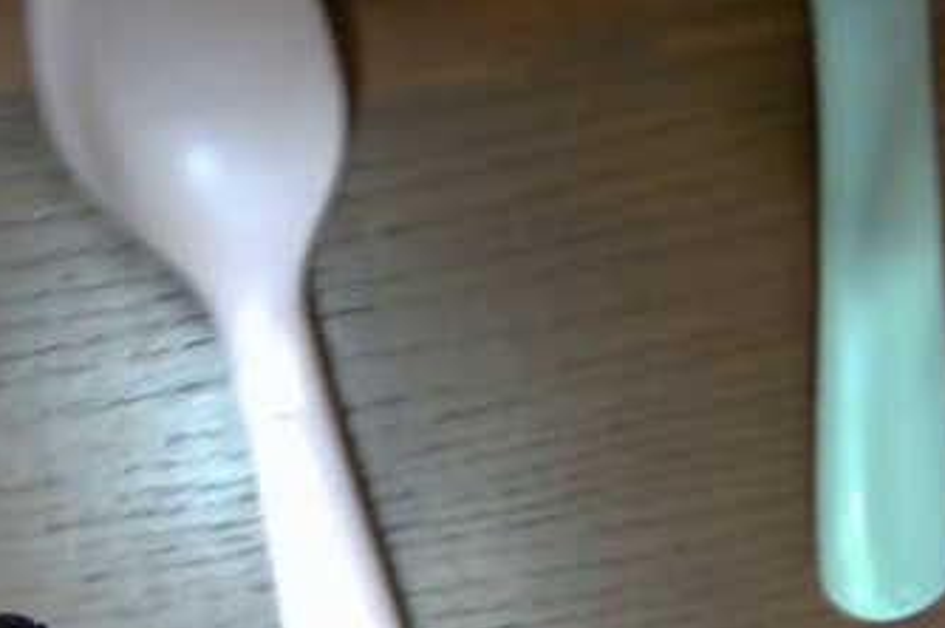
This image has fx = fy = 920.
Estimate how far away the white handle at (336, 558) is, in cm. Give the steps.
True size: about 1.6 cm
Edges: (275, 574), (373, 549)
Apparent size = sqrt((373 - 275)^2 + (574 - 549)^2) = 101 px
Depth = focal length * true size / apparent size = 920 * 1.6 / 101 = 14.6 cm
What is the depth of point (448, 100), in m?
0.11
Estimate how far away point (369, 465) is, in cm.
13.6
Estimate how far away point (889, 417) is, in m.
0.14
